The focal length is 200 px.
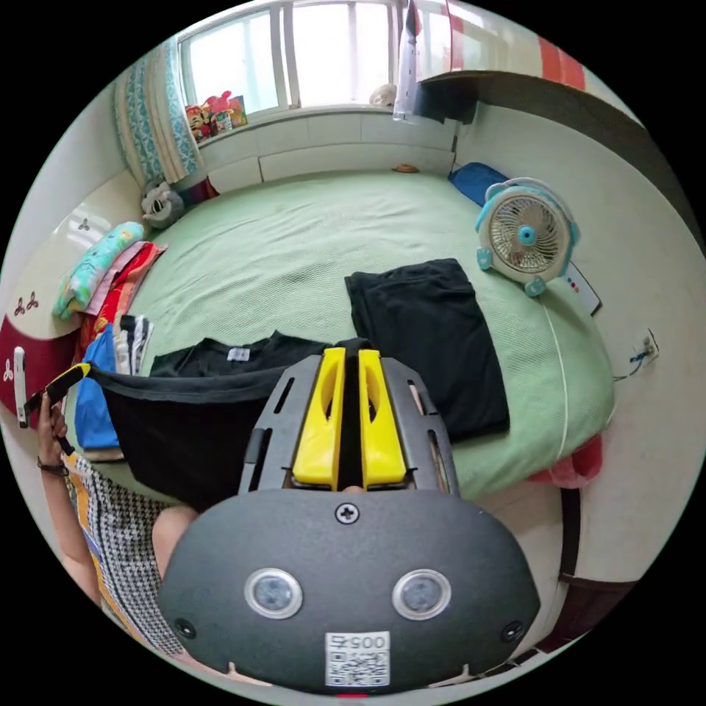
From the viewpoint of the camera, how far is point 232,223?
27.97 inches

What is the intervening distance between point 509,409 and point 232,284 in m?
0.724

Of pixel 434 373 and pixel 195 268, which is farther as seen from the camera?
pixel 195 268

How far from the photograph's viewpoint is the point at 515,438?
29.8 cm

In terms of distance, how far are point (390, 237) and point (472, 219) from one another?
0.432m

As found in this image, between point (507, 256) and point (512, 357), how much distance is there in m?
0.295

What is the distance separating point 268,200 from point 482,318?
1104mm

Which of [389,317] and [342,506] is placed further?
[389,317]

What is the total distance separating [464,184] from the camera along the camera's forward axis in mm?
781

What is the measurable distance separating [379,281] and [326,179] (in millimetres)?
1061

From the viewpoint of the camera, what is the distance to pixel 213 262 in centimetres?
55.8

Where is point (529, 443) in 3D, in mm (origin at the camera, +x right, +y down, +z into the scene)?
(339, 168, 291)

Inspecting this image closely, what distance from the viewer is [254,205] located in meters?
0.799

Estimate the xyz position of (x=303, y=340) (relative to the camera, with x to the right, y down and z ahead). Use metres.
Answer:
(-0.101, -0.032, 0.394)

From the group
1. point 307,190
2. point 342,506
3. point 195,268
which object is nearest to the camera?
point 342,506

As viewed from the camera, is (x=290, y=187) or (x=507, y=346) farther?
(x=290, y=187)

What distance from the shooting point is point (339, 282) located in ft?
1.550

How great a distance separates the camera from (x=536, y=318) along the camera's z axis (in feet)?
1.330

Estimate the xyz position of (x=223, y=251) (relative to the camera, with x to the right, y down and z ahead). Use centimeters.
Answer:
(-46.8, -37.8, 58.9)

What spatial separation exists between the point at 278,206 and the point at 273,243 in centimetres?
38.8

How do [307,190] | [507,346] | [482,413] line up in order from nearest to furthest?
[482,413] → [507,346] → [307,190]

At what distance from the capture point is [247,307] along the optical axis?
45.2 centimetres

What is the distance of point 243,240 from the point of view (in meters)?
0.613
